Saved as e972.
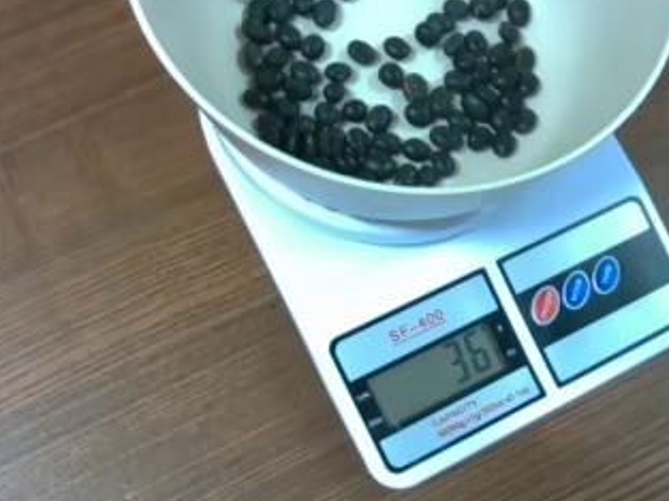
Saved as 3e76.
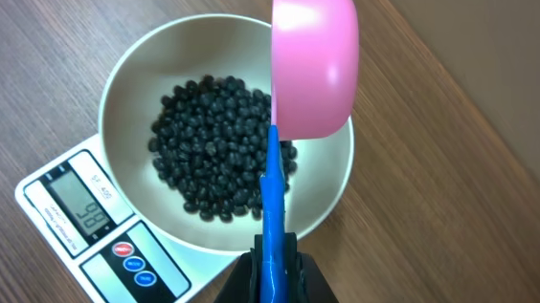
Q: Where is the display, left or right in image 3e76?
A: left
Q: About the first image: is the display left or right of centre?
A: right
